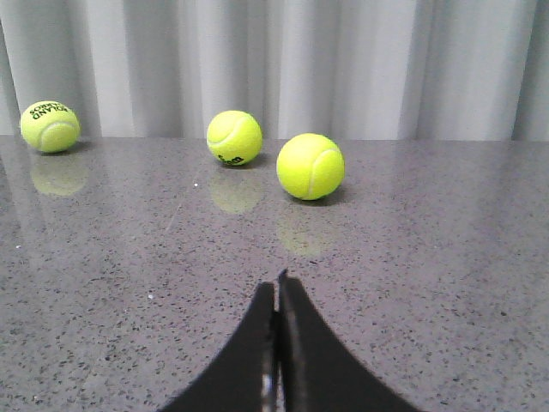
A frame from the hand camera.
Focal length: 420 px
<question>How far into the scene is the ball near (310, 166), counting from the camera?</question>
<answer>I'd estimate 39.5 centimetres.</answer>
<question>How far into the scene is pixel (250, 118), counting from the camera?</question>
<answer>I'd estimate 51.1 centimetres.</answer>
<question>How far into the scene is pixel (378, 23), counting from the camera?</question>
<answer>I'd estimate 59.7 centimetres.</answer>
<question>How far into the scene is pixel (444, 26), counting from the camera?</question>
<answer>I'd estimate 61.1 centimetres.</answer>
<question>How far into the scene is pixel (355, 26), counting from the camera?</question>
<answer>I'd estimate 60.8 centimetres.</answer>
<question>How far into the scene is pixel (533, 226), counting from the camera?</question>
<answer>I'd estimate 38.3 centimetres.</answer>
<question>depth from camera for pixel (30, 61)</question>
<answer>Somewhere near 60.8 centimetres.</answer>
